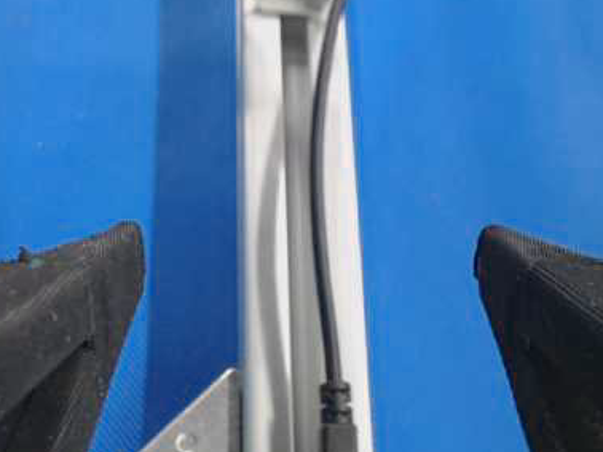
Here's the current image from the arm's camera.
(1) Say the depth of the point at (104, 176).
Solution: 28.4cm, roughly.
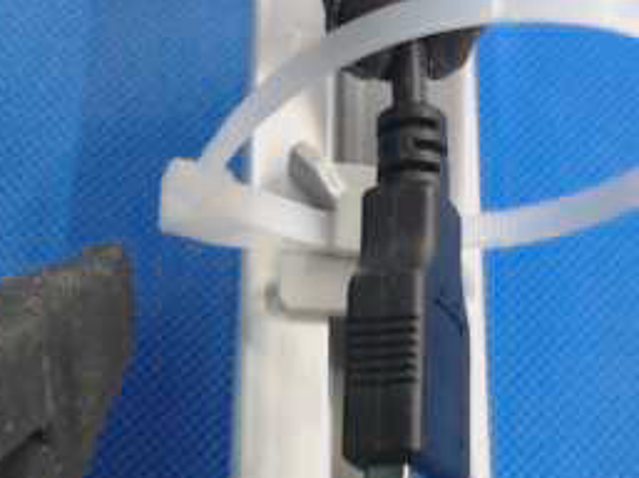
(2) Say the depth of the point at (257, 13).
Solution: 21.8cm, roughly.
